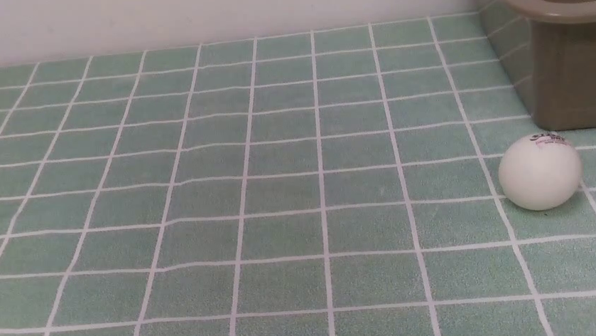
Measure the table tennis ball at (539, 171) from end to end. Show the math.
True span ~ 3.9 cm
Endpoints: (528, 136), (551, 207)
Apparent span = sqrt((551 - 528)**2 + (207 - 136)**2) = 75 px
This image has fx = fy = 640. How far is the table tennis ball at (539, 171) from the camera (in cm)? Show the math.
Distance = focal length * true span / apparent span = 640 * 3.9 / 75 = 33.3 cm
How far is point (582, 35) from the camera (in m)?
0.338
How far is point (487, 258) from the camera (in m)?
0.328
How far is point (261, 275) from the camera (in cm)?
34.0
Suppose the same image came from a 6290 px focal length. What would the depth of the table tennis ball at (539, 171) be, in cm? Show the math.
Distance = focal length * true span / apparent span = 6290 * 3.9 / 75 = 327.1 cm
